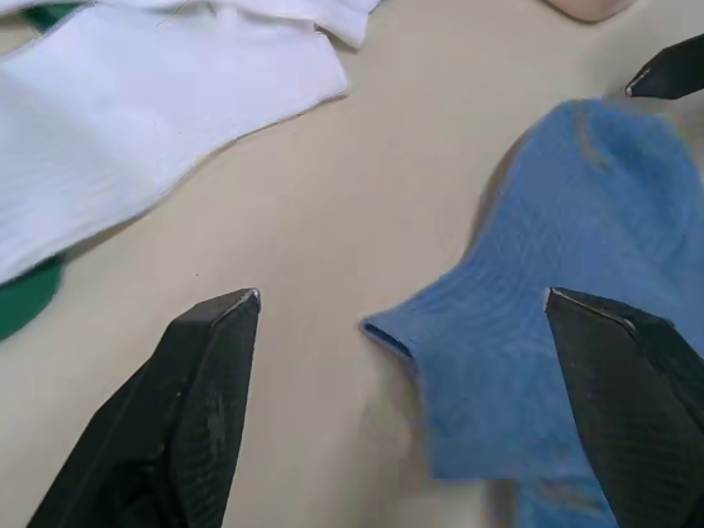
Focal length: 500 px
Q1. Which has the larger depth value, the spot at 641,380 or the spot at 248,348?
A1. The spot at 248,348.

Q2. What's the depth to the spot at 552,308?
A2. 9.9 centimeters.

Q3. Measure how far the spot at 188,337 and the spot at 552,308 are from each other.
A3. 6.9 centimeters.

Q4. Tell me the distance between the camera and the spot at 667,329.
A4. 7.4 centimeters.

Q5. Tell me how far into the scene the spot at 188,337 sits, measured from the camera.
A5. 7.4 centimeters.

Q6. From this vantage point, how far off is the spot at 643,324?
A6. 7.5 centimeters.

